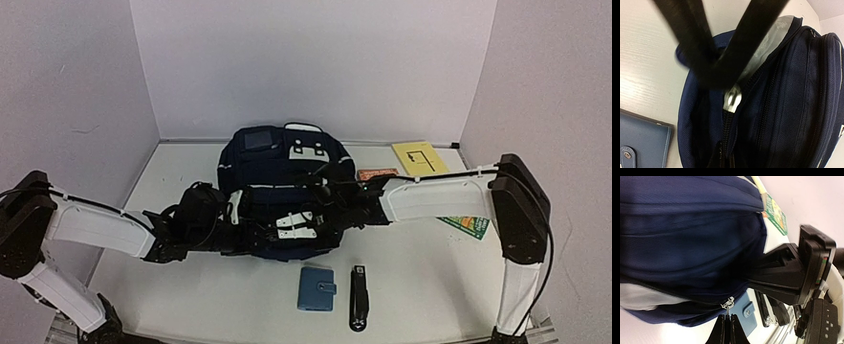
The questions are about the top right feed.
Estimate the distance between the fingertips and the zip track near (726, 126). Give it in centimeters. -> 3.6
